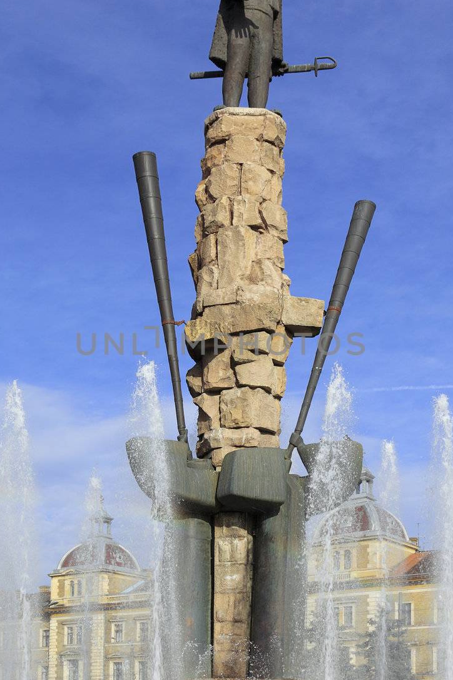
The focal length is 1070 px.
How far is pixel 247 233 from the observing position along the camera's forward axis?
1287 cm

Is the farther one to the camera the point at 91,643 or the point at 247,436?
the point at 91,643

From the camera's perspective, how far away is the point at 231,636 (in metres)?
11.5

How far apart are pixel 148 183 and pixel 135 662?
22438 millimetres

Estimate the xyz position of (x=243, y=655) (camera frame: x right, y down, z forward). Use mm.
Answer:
(178, 3383, 11445)

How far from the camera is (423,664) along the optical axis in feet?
103

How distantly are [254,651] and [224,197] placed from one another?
17.7 ft

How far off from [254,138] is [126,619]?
791 inches

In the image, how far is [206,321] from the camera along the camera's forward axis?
41.8 ft

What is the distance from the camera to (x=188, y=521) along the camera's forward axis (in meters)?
11.9

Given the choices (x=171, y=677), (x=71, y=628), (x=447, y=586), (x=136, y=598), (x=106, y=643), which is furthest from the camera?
(x=71, y=628)

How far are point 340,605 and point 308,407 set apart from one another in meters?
22.4

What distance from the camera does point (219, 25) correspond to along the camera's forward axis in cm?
1410

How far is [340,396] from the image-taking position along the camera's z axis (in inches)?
514

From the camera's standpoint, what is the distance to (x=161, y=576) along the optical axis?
1178cm

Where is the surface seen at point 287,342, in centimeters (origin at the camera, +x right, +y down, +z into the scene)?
(74, 3, 1289)

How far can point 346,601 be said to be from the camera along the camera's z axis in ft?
108

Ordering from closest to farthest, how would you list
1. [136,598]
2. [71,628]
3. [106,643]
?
[136,598], [106,643], [71,628]

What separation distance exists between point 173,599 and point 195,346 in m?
3.05

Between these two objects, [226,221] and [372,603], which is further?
[372,603]

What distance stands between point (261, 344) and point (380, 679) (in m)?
18.5

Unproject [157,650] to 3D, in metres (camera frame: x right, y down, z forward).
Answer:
(-0.72, 3.27, 11.25)

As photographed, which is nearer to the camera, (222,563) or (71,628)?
(222,563)
